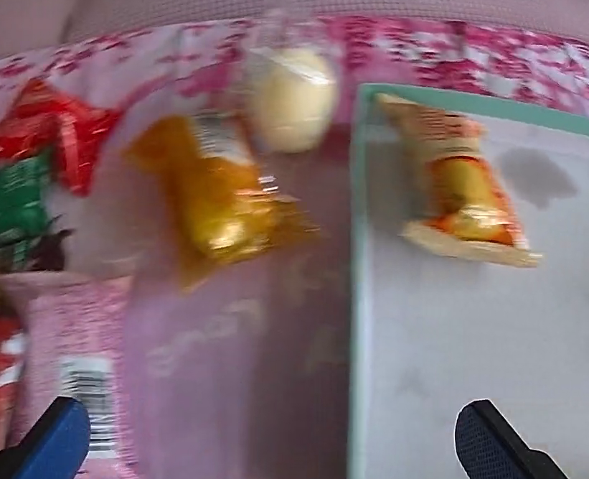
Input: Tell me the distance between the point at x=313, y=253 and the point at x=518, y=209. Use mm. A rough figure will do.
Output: ~122 millimeters
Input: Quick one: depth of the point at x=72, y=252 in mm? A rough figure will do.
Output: ~217 millimeters
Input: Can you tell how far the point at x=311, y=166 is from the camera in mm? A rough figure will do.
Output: ~247 millimeters
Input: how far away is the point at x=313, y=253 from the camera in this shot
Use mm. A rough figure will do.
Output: ~216 millimeters
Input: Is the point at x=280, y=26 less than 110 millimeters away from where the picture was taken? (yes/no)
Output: no
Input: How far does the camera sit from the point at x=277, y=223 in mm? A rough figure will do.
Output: ~196 millimeters
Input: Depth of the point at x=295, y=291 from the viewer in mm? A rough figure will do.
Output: ~205 millimeters
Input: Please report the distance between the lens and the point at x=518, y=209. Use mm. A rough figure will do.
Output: ~229 millimeters
